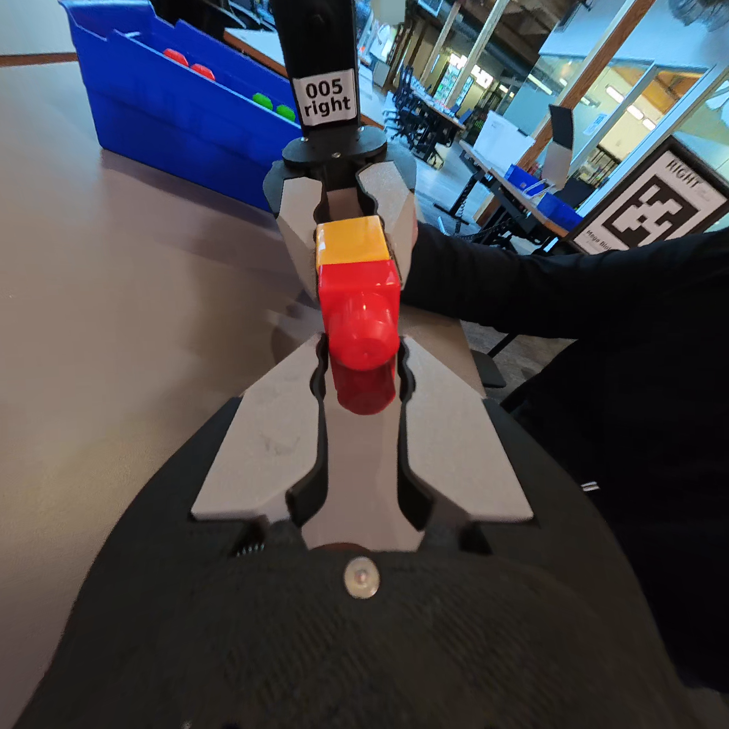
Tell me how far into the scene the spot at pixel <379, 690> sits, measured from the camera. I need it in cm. roughly 3.9 centimetres
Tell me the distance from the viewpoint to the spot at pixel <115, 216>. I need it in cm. roughly 26.2 centimetres
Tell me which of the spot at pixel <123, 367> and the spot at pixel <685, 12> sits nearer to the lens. the spot at pixel <123, 367>
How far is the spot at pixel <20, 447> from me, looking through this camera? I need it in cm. roughly 14.1 centimetres
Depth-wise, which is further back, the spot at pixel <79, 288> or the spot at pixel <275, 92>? the spot at pixel <275, 92>
